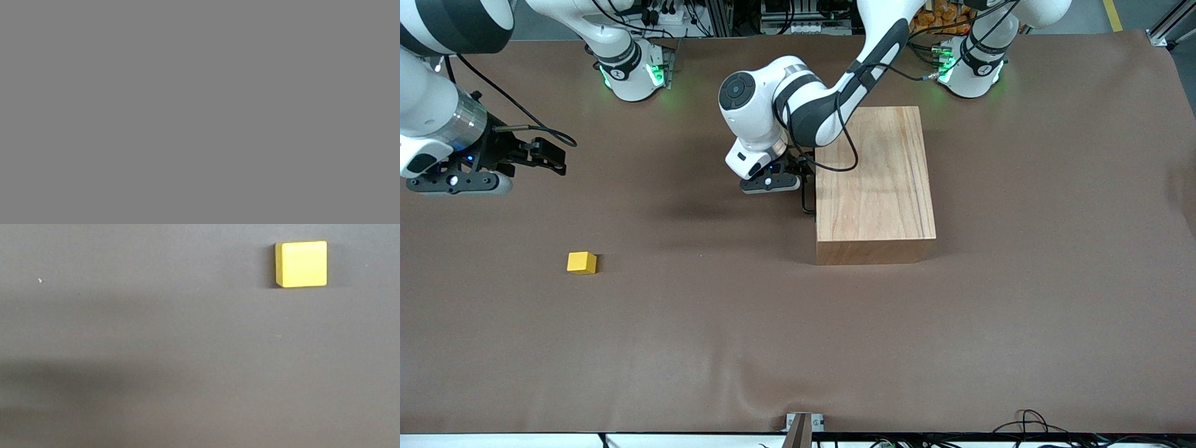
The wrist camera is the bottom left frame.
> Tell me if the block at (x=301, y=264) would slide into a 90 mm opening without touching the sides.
Yes
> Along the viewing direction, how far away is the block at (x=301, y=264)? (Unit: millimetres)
Seen from the camera, the block at (x=301, y=264) lies at a depth of 480 mm.
